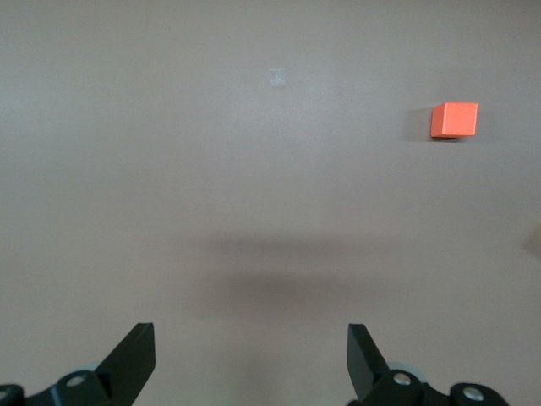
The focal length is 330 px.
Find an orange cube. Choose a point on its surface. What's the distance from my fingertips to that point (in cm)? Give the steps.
Where the fingertips would meet: pixel (252, 330), depth ≈ 16.4 cm
Orange cube: pixel (453, 117), depth ≈ 49.5 cm
Forward = object depth − fingertip depth = 49.5 − 16.4 = 33.1 cm
Right of the fingertips ≈ 28.5 cm
Down from the fingertips ≈ -19.7 cm
Distance = √(forward² + right² + down²) = √(33.1² + 28.5² + (-19.7)²) = 47.9 cm
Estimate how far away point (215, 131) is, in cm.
57.6
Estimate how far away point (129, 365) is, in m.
0.12
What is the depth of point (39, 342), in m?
0.66
